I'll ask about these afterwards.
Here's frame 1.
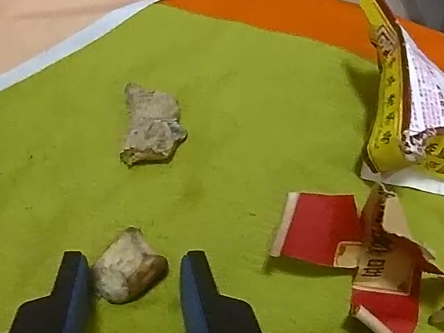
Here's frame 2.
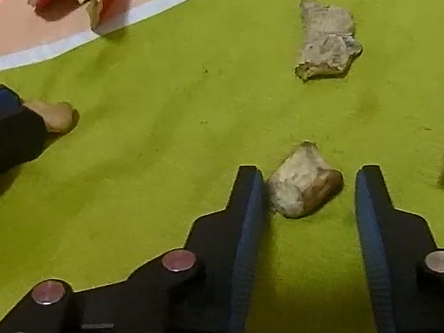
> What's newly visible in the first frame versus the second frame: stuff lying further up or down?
up
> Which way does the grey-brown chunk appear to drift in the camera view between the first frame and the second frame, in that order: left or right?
right
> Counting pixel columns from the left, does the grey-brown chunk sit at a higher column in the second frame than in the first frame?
yes
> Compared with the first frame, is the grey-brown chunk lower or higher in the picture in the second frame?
higher
